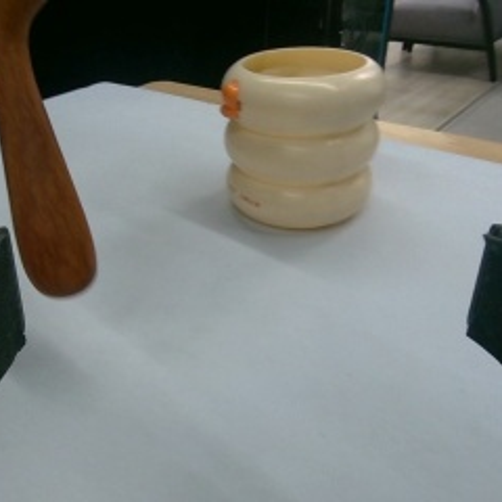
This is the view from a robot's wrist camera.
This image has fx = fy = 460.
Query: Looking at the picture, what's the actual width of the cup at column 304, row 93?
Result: Approx. 9.7 centimeters.
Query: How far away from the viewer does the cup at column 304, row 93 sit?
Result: Approx. 25.4 centimeters.
